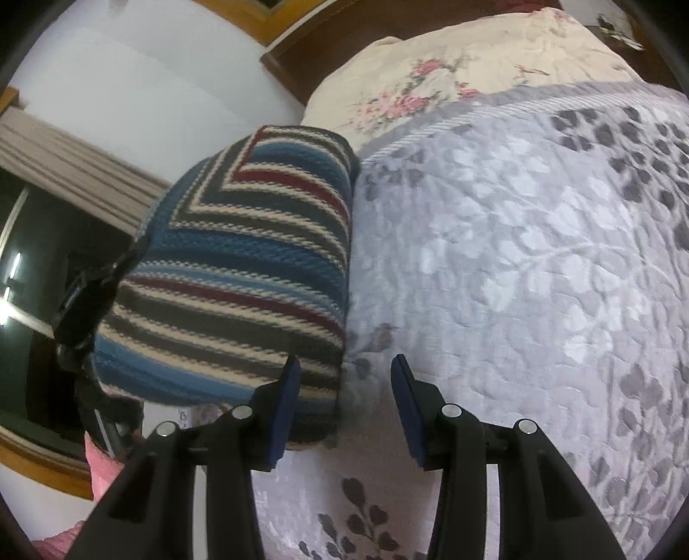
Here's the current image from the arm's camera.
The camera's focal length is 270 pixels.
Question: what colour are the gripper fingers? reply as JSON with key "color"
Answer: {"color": "black"}

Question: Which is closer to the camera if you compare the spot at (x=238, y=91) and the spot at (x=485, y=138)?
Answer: The spot at (x=485, y=138).

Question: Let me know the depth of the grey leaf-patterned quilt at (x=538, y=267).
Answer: 14.8 centimetres.

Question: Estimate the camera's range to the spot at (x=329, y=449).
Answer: 21.7 centimetres.

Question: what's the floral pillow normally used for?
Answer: resting your head on

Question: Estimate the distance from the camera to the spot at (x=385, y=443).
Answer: 18.3 centimetres.

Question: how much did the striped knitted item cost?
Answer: Can't tell its price from the photo.

